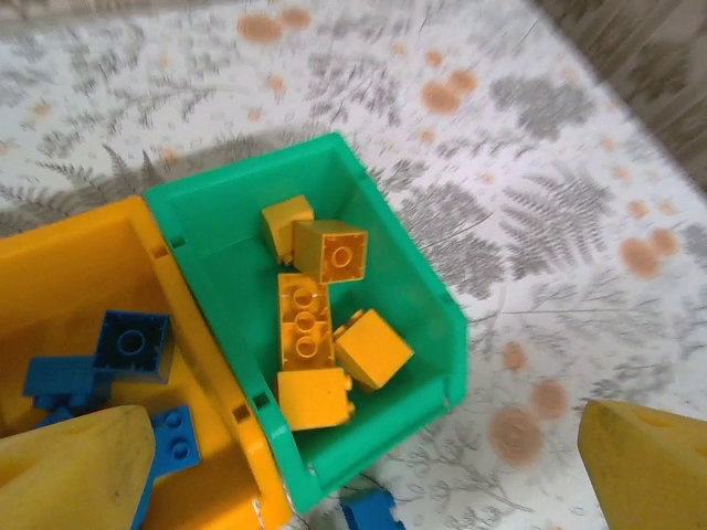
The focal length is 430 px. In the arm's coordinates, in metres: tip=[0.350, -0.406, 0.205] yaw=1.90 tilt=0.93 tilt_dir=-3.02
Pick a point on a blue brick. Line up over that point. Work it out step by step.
Blue brick: pixel (367, 512)
Spot straight below the gripper: (299, 450)
Error right in the picture ≈ 0.043 m
Error up in the picture ≈ -0.029 m
Picture right, in the arm's axes = (cos(yaw), sin(yaw)) = (cos(1.90), sin(1.90)) = (-0.323, 0.946)
Picture up, in the arm's axes = (-sin(yaw), cos(yaw)) = (-0.946, -0.323)
Move = error right × picture right + error up × picture up = 0.043 × (-0.323, 0.946) + (-0.029) × (-0.946, -0.323) = (0.014, 0.050) m
Target = tip + move = (0.350, -0.406) + (0.014, 0.050) = (0.364, -0.356) m
Length of the move = √(0.014² + 0.050²) = 0.052 m
Lined up before moving (within 0.02 m)? 0.052 ≥ 0.02, so no
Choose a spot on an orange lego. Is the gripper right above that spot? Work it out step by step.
Orange lego: pixel (313, 396)
Spot straight below the gripper: (299, 450)
Error right in the picture ≈ 0.011 m
Error up in the picture ≈ 0.029 m
Picture right, in the arm's axes = (cos(yaw), sin(yaw)) = (cos(1.90), sin(1.90)) = (-0.323, 0.946)
Picture up, in the arm's axes = (-sin(yaw), cos(yaw)) = (-0.946, -0.323)
Move = error right × picture right + error up × picture up = 0.011 × (-0.323, 0.946) + 0.029 × (-0.946, -0.323) = (-0.031, 0.001) m
Target = tip + move = (0.350, -0.406) + (-0.031, 0.001) = (0.319, -0.405) m
Length of the move = √((-0.031)² + 0.001²) = 0.031 m
Lined up (within 0.02 m)? 0.031 ≥ 0.02, so no
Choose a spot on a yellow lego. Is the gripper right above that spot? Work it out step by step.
Yellow lego: pixel (371, 352)
Spot straight below the gripper: (299, 450)
Error right in the picture ≈ 0.046 m
Error up in the picture ≈ 0.056 m
Picture right, in the arm's axes = (cos(yaw), sin(yaw)) = (cos(1.90), sin(1.90)) = (-0.323, 0.946)
Picture up, in the arm's axes = (-sin(yaw), cos(yaw)) = (-0.946, -0.323)
Move = error right × picture right + error up × picture up = 0.046 × (-0.323, 0.946) + 0.056 × (-0.946, -0.323) = (-0.068, 0.025) m
Target = tip + move = (0.350, -0.406) + (-0.068, 0.025) = (0.282, -0.381) m
Length of the move = √((-0.068)² + 0.025²) = 0.072 m
Lined up (within 0.02 m)? 0.072 ≥ 0.02, so no
